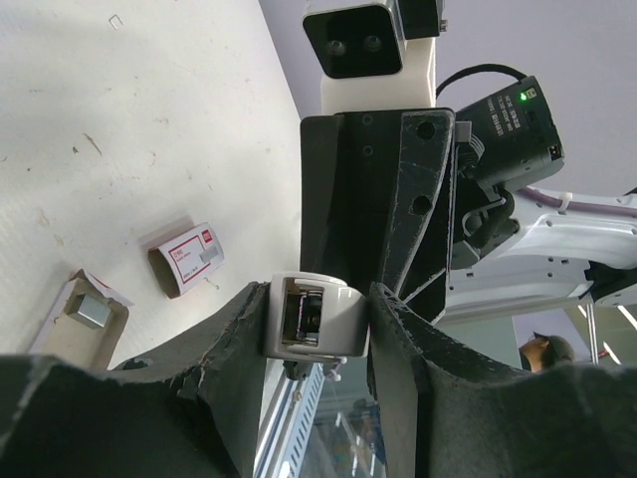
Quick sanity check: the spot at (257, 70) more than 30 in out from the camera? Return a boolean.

False

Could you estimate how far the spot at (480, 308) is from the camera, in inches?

29

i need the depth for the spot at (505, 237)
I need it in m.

0.32

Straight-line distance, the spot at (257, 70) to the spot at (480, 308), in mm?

571

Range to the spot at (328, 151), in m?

0.18

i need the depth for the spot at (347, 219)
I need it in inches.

8

